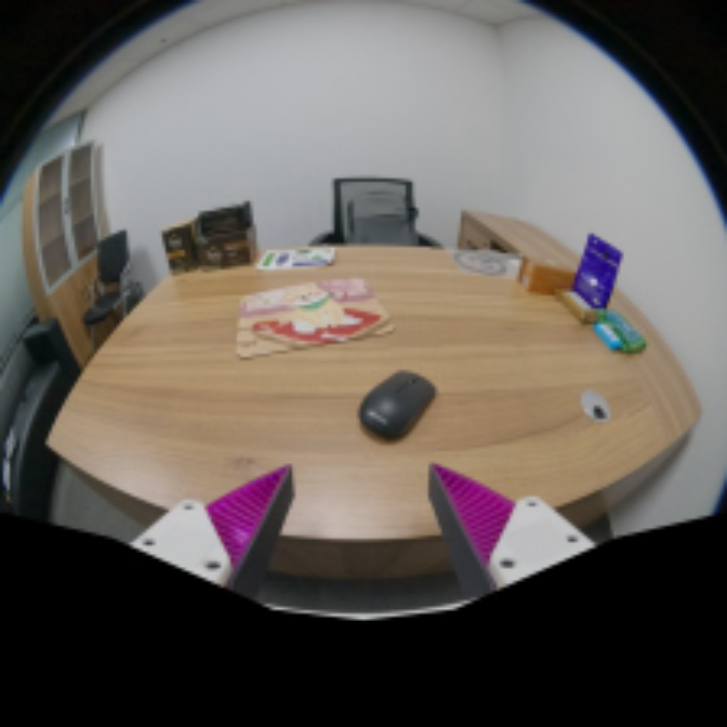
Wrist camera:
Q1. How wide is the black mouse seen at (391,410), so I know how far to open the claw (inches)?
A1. 2.2 inches

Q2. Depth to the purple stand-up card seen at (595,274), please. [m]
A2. 0.526 metres

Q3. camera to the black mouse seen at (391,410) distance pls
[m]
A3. 0.303 metres

